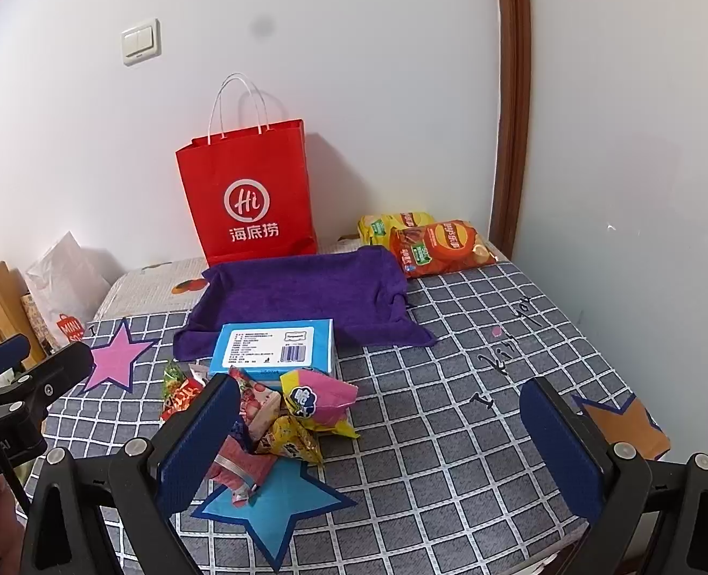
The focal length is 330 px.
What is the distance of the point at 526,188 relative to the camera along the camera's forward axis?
0.692 metres

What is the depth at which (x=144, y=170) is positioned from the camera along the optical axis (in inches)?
23.20

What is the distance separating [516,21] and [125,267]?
3.594ft

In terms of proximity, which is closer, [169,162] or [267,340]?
[267,340]

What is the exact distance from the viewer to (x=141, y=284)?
2.121ft

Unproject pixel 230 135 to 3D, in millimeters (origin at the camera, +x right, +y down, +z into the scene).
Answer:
(-246, -294, 570)

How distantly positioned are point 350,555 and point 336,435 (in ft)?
0.470

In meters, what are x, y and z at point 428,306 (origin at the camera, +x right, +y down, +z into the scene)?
(0.119, 0.031, 0.525)

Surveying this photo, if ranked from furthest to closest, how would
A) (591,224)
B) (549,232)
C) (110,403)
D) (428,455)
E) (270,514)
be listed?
(549,232), (591,224), (110,403), (428,455), (270,514)

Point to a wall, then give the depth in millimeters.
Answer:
(643, 212), 374 millimeters

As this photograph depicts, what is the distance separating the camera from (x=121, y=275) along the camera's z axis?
69.9cm

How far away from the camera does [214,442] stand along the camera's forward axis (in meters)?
0.091

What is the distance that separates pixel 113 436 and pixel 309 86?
2.269ft

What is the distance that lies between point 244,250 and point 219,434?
1.851 ft

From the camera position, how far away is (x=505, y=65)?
57.1 centimetres

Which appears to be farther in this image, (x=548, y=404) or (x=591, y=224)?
(x=591, y=224)

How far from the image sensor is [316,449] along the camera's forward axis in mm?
316

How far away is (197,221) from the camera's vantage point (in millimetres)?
569
